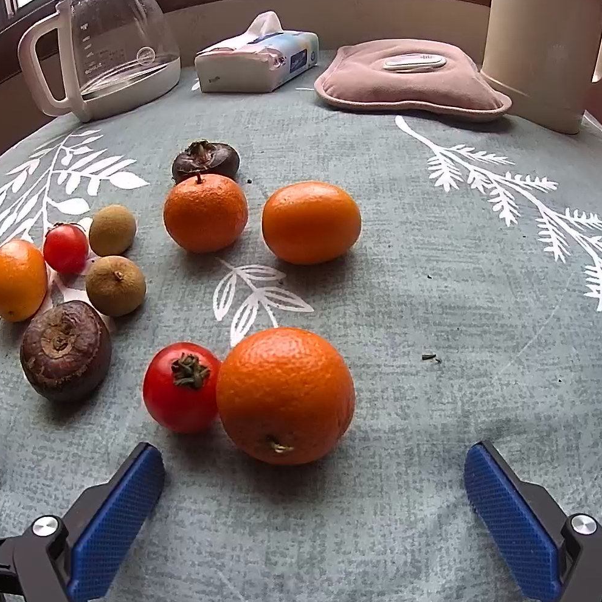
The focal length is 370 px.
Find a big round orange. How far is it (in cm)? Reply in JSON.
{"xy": [284, 387], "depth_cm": 9.0}
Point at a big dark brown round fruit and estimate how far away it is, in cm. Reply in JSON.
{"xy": [65, 348], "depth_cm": 12.1}
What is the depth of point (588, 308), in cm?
14.0
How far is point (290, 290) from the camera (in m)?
0.154
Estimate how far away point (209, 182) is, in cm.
15.5
